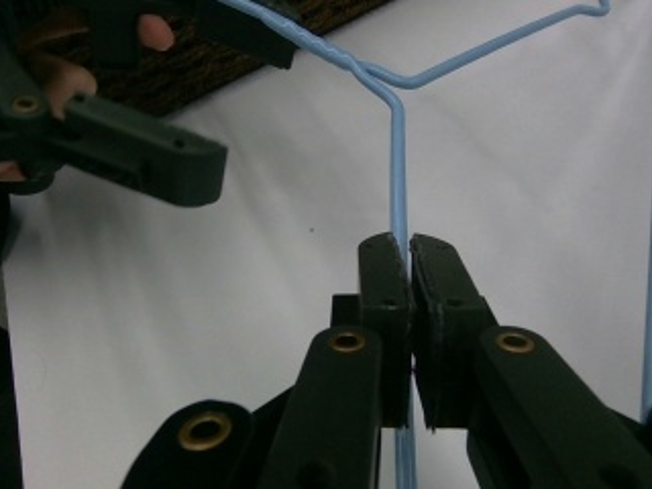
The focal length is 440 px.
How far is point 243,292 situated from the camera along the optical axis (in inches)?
8.40

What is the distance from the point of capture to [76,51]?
0.24 metres

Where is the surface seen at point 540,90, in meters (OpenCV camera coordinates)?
(0.115, -0.082, 0.226)

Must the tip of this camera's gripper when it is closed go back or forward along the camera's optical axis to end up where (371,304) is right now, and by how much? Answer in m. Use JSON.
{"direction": "back", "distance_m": 0.036}

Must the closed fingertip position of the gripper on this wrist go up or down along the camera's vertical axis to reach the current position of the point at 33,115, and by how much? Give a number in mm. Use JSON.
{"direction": "up", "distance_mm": 38}

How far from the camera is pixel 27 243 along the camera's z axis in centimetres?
26.7

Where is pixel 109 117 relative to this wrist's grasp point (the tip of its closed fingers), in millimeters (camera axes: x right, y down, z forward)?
(-73, -39, 5)

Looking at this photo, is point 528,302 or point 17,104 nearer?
point 17,104

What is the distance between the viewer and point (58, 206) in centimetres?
27.6

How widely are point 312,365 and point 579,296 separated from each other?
0.15 meters

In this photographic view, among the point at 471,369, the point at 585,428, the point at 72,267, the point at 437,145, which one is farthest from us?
the point at 72,267

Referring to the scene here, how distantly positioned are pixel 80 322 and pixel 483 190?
0.683 feet

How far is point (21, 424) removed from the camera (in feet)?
0.69

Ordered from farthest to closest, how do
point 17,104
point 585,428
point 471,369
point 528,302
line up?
point 528,302 → point 17,104 → point 471,369 → point 585,428

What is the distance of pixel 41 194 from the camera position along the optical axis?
286mm

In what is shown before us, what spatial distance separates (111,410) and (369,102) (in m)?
0.20

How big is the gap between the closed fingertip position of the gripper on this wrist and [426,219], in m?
0.10

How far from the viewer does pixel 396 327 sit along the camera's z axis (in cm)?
7.5

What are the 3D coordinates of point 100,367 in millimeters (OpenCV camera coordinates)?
(-103, 57, 214)

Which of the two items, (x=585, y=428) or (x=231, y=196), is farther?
(x=231, y=196)

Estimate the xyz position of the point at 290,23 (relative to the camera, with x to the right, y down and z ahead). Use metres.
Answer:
(-0.012, -0.079, 0.159)

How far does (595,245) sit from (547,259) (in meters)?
0.02

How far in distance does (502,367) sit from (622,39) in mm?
253

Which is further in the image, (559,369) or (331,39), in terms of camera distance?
(331,39)

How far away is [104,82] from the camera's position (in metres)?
0.26

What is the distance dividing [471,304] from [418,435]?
0.359 ft

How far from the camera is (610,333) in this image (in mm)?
161
